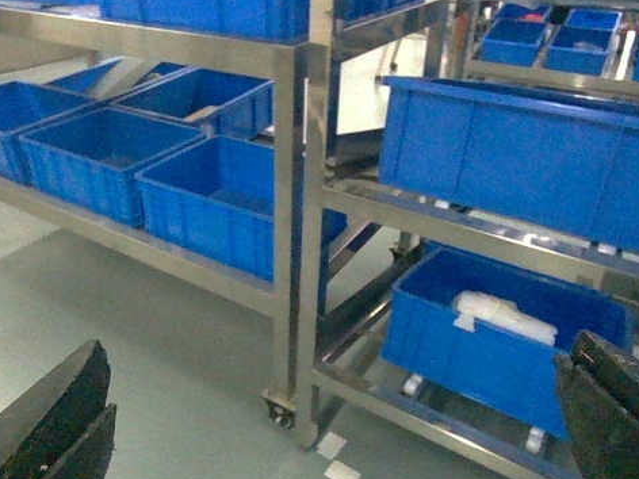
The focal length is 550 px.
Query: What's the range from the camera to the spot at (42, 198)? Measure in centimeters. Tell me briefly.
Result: Seen from the camera, the spot at (42, 198) lies at a depth of 148.2 centimeters.
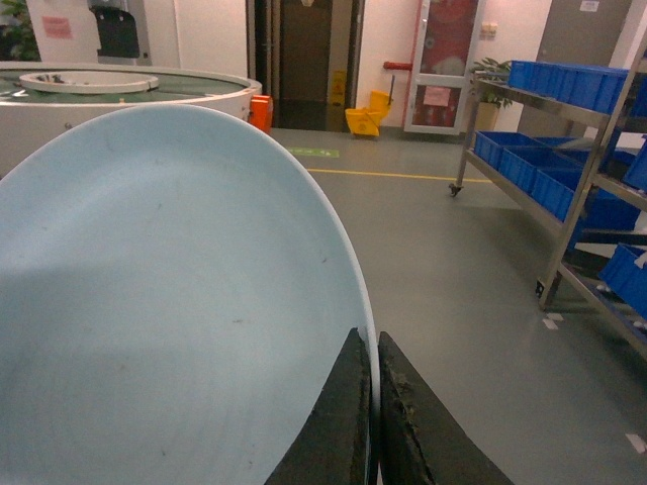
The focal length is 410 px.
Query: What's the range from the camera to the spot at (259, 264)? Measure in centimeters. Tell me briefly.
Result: Seen from the camera, the spot at (259, 264) lies at a depth of 12.5 centimeters.
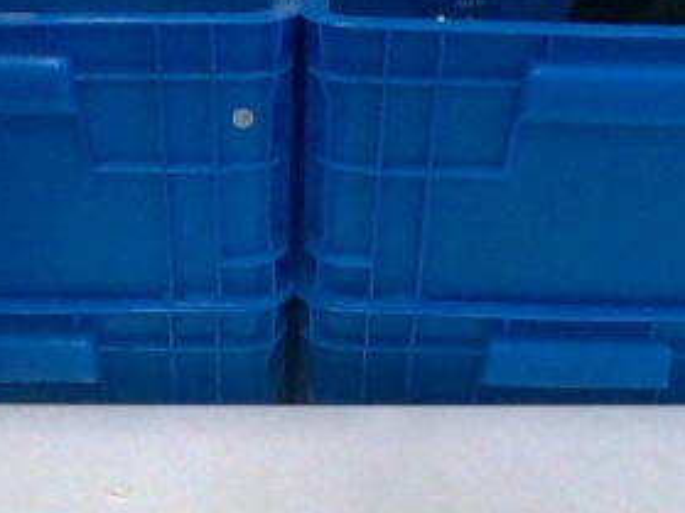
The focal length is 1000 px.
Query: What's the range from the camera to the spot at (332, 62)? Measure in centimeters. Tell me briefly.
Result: Seen from the camera, the spot at (332, 62) lies at a depth of 48.7 centimeters.
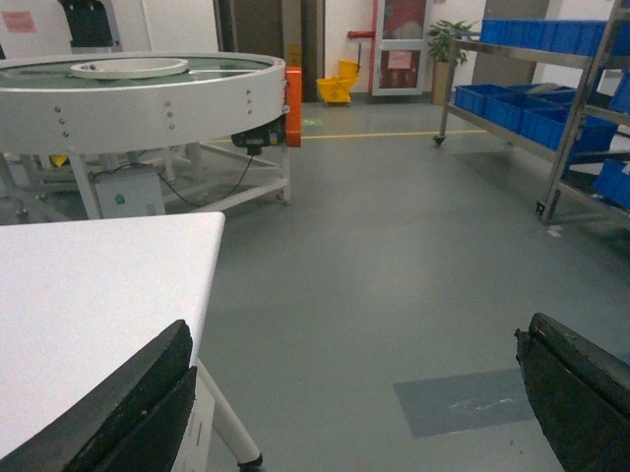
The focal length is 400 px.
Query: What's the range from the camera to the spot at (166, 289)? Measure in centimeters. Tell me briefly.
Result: Seen from the camera, the spot at (166, 289) lies at a depth of 54.1 centimeters.
